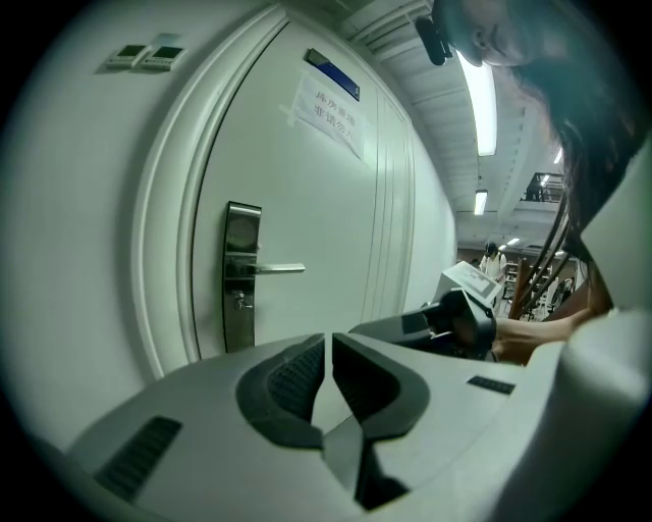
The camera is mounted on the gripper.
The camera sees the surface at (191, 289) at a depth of 23.4 cm.
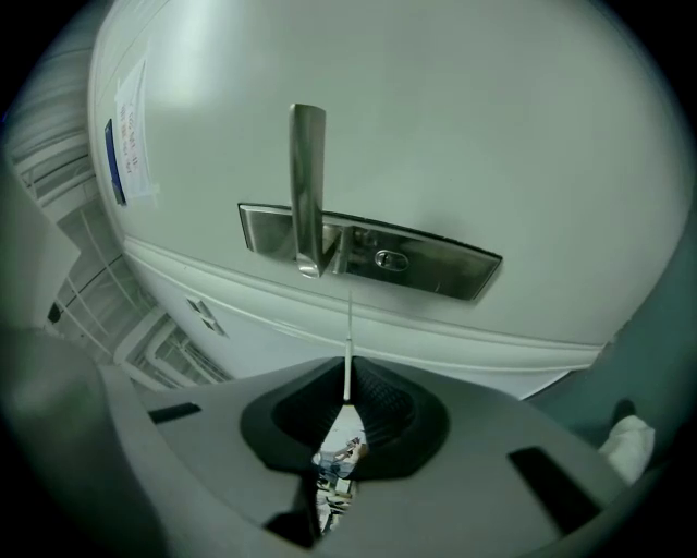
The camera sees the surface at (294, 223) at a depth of 11.0 cm.
